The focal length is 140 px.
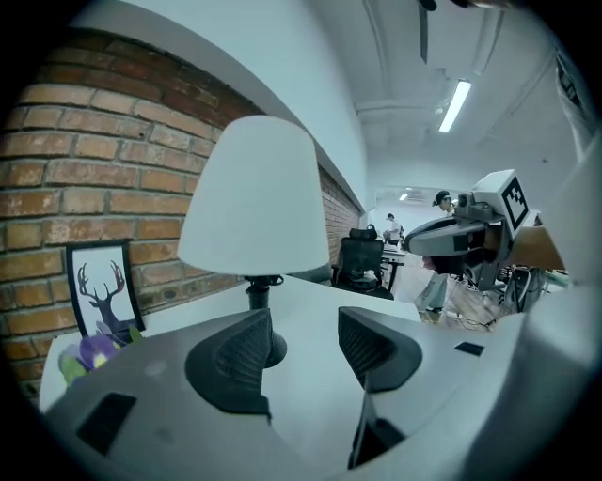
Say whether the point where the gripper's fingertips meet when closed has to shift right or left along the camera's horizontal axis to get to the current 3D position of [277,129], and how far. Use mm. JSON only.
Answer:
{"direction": "left", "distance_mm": 38}

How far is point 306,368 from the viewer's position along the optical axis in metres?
0.209

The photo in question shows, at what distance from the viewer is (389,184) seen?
2.905 meters

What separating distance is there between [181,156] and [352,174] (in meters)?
1.537

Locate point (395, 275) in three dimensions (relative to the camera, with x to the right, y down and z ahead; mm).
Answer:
(863, 333, 1169)

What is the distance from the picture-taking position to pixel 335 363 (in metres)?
0.222

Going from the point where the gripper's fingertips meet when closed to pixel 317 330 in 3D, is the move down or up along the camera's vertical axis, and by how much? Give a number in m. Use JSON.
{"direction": "down", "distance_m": 0.169}

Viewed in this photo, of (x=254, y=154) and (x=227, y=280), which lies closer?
(x=254, y=154)

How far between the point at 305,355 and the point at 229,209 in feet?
0.967

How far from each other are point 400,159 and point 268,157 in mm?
3897

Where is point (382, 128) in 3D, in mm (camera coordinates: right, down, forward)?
(1632, -2310, 2244)

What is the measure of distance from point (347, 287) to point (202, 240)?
136.4 centimetres

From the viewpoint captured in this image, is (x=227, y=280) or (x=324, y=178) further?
(x=324, y=178)

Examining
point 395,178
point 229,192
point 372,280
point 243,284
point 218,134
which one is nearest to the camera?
point 229,192

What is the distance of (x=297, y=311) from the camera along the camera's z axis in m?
0.387

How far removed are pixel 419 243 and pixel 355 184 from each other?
1.711 meters

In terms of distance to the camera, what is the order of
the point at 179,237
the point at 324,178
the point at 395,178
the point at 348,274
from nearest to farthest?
the point at 179,237 → the point at 324,178 → the point at 348,274 → the point at 395,178

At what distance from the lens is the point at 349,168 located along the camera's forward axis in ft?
4.313

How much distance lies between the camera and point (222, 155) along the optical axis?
13.0 cm

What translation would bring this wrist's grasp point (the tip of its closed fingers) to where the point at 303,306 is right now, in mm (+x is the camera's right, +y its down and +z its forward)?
(-7, 151, 301)

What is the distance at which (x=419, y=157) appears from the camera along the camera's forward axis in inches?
96.33

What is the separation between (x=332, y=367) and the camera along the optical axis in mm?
211

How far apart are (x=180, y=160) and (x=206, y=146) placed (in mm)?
94

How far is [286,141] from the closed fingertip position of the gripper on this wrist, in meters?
0.174

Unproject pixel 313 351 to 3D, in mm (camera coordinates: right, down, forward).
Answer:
(22, 232, 249)

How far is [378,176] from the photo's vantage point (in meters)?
2.997

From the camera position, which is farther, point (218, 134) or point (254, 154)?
point (218, 134)
